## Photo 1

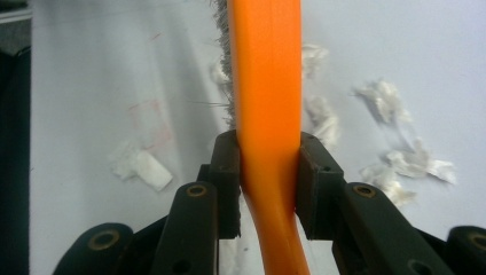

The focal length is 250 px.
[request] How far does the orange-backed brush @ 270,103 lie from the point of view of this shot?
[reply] It's roughly 3.3 inches from the lens.
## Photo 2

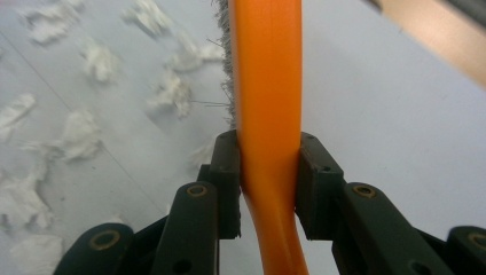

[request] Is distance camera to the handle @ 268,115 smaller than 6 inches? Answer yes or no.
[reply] yes
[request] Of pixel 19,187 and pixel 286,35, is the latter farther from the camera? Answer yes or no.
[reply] no
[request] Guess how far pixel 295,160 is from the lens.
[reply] 3.5 inches or so.
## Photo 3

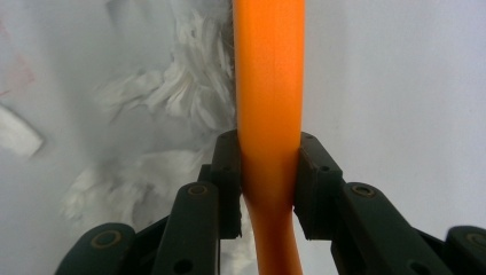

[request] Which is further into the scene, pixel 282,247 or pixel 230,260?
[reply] Pixel 230,260 is deeper.
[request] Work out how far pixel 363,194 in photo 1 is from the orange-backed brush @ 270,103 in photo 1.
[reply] The distance is about 1.6 inches.
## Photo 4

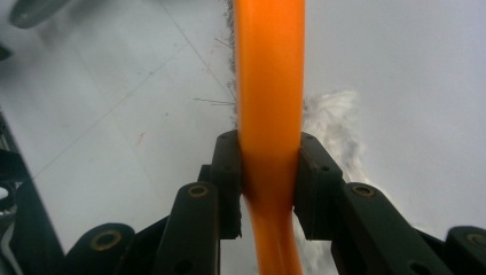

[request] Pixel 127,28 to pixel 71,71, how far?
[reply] They're about 2.8 inches apart.
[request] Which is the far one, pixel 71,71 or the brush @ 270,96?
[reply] Pixel 71,71, by depth.
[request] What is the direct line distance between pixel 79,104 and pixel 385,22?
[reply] Roughly 10.3 inches.
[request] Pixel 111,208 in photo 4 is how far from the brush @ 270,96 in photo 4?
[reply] They're about 7.5 inches apart.
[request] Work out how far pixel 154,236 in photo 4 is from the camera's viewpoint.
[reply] It's roughly 2.6 inches from the lens.
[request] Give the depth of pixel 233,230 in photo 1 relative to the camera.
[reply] Roughly 3.1 inches.
